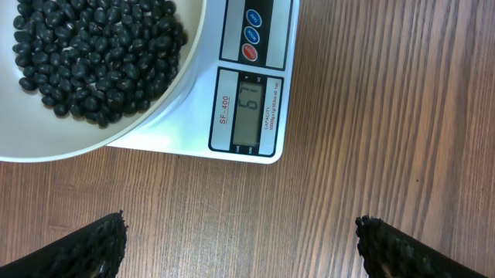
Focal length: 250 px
What is the remaining forward travel for the fingers to reach the scale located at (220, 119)?
Around 0.117 meters forward.
How far sideways must you move the gripper to be aligned with the scale?
Approximately 0.021 meters to the left.
Gripper pointing at the display with under 0.03 meters of offset from its axis? (Y/N)
Y
